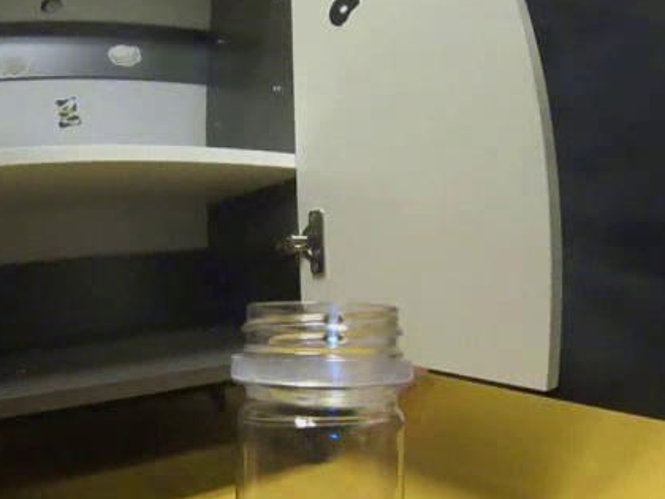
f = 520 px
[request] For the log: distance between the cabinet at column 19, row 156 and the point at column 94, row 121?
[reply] 12.6 inches.
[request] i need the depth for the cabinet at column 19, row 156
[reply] 12.5 inches.
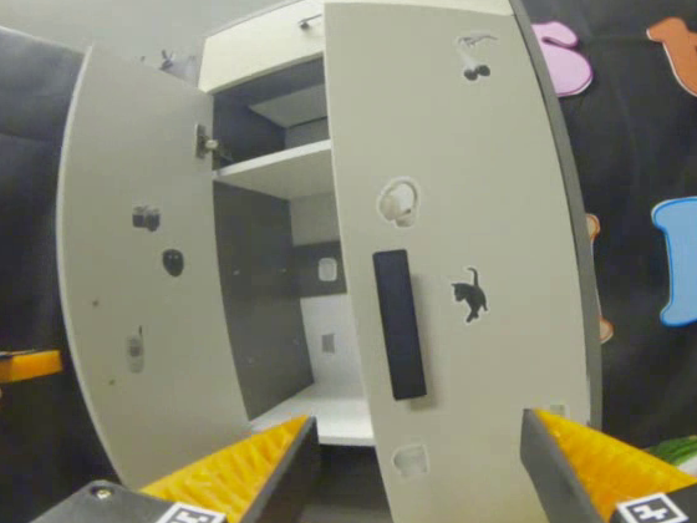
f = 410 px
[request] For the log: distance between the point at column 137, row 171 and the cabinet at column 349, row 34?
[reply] 11.7 inches.
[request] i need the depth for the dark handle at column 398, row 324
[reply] 13.7 inches.
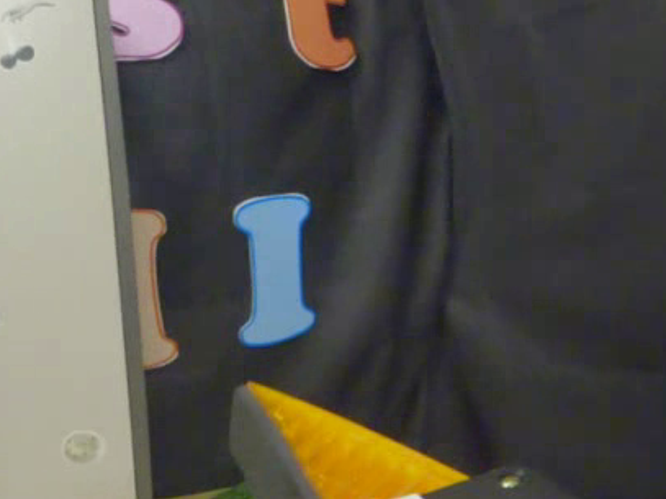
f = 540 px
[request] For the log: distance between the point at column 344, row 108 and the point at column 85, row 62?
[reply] 25.8 inches.
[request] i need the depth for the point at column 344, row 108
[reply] 40.8 inches.
